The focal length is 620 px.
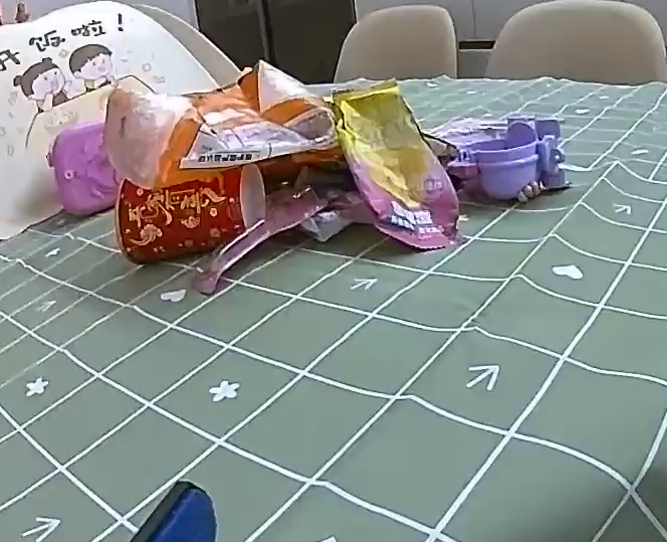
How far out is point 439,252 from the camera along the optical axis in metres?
0.342

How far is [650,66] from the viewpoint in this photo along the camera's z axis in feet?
3.304

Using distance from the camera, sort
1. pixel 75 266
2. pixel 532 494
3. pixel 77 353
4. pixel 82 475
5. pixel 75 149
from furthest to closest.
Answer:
1. pixel 75 149
2. pixel 75 266
3. pixel 77 353
4. pixel 82 475
5. pixel 532 494

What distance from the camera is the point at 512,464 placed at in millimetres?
185

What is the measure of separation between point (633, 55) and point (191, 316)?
104.7 cm

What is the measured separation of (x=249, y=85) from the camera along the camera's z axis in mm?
443

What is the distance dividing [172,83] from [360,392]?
57.7 cm

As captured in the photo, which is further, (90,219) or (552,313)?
(90,219)

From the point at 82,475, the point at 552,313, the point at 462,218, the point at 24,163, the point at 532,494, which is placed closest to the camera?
the point at 532,494

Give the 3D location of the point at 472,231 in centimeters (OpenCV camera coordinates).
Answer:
(8.3, -2.4, 36.5)

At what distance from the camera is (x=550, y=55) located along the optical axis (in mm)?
1156

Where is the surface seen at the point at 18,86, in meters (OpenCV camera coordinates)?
(-0.369, -0.211, 0.621)

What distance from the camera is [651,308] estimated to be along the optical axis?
0.251 m

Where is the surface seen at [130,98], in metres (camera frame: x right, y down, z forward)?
(-0.136, -0.112, 0.378)

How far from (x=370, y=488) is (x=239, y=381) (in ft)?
0.301

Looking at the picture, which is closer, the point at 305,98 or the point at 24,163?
the point at 305,98

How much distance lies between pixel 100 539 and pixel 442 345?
0.512 ft

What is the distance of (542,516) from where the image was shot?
16.9 centimetres

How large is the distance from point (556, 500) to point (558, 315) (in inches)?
4.24

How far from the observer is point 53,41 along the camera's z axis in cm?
65.8

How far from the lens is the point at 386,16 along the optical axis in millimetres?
1546

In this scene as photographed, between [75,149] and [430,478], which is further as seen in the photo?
[75,149]

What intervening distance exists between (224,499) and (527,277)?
0.183 meters
